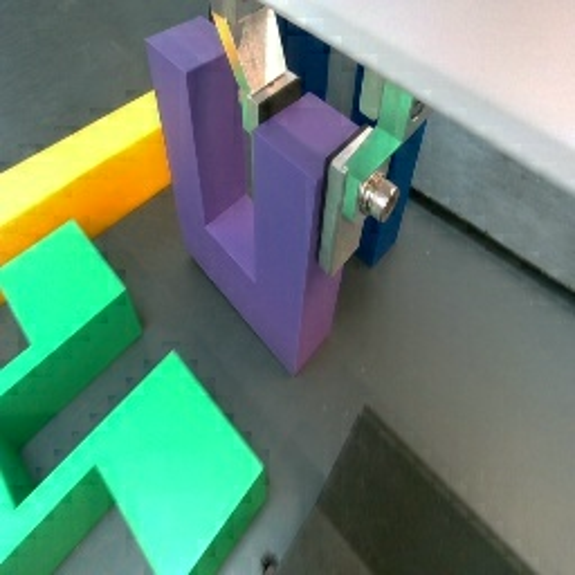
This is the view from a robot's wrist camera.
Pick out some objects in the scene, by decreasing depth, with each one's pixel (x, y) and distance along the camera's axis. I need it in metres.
1. yellow block: [95, 176], 0.225 m
2. blue block: [378, 239], 0.214 m
3. blue block: [306, 57], 0.204 m
4. green block: [72, 311], 0.174 m
5. green block: [180, 477], 0.135 m

